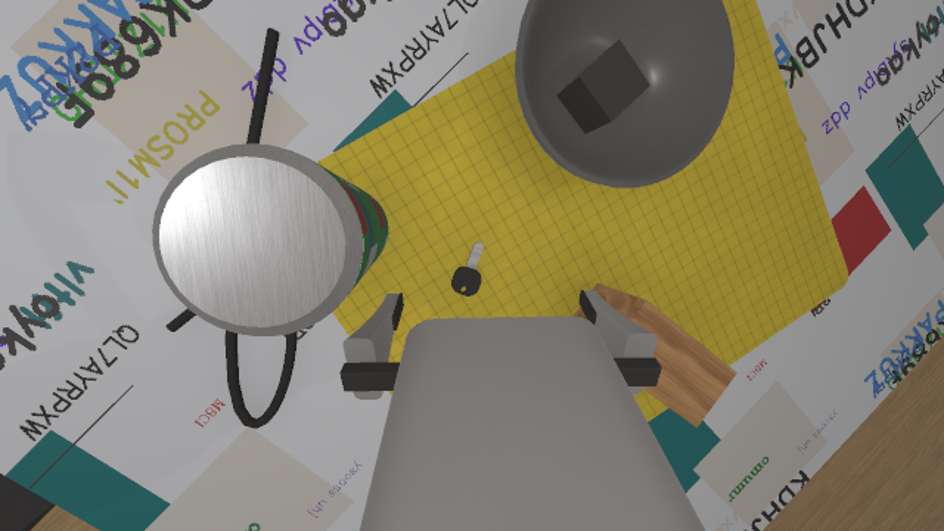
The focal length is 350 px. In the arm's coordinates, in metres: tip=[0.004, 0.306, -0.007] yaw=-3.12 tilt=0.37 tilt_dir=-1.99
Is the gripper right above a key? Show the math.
Key: pixel (468, 273)
Spot straight below the gripper: (467, 274)
Gap right in the image ~ 0.000 m
Gap up in the image ~ 0.000 m
Image right, in the arm's axes = (cos(yaw), sin(yaw)) = (cos(-3.12), sin(-3.12)) = (-1.000, -0.022)
Image up, in the arm's axes = (-sin(yaw), cos(yaw)) = (0.022, -1.000)
Move = gap right * image right + gap up * image up = 0.000 * (-1.000, -0.022) + 0.000 * (0.022, -1.000) = (0.000, 0.000) m
Goal = tip + move = (0.004, 0.306) + (0.000, 0.000) = (0.004, 0.306) m
Length of the move = sqrt(0.000**2 + 0.000**2) = 0.000 m
Lined up (within 0.02 m)? 0.000 < 0.02, so yes
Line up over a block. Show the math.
Block: pixel (677, 356)
Spot straight below the gripper: (467, 274)
Gap right in the image ~ 0.119 m
Gap up in the image ~ -0.048 m
Image right, in the arm's axes = (cos(yaw), sin(yaw)) = (cos(-3.12), sin(-3.12)) = (-1.000, -0.022)
Image up, in the arm's axes = (-sin(yaw), cos(yaw)) = (0.022, -1.000)
Move = gap right * image right + gap up * image up = 0.119 * (-1.000, -0.022) + (-0.048) * (0.022, -1.000) = (-0.120, 0.045) m
Goal = tip + move = (0.004, 0.306) + (-0.120, 0.045) = (-0.116, 0.351) m
Length of the move = sqrt((-0.120)**2 + 0.045**2) = 0.128 m
Lined up before moving (within 0.02 m)? 0.128 >= 0.02, so no
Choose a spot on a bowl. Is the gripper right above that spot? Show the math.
Bowl: pixel (661, 117)
Spot straight below the gripper: (467, 274)
Gap right in the image ~ 0.129 m
Gap up in the image ~ 0.101 m
Image right, in the arm's axes = (cos(yaw), sin(yaw)) = (cos(-3.12), sin(-3.12)) = (-1.000, -0.022)
Image up, in the arm's axes = (-sin(yaw), cos(yaw)) = (0.022, -1.000)
Move = gap right * image right + gap up * image up = 0.129 * (-1.000, -0.022) + 0.101 * (0.022, -1.000) = (-0.127, -0.104) m
Goal = tip + move = (0.004, 0.306) + (-0.127, -0.104) = (-0.123, 0.202) m
Length of the move = sqrt((-0.127)**2 + (-0.104)**2) = 0.164 m
Lined up (within 0.02 m)? 0.164 >= 0.02, so no
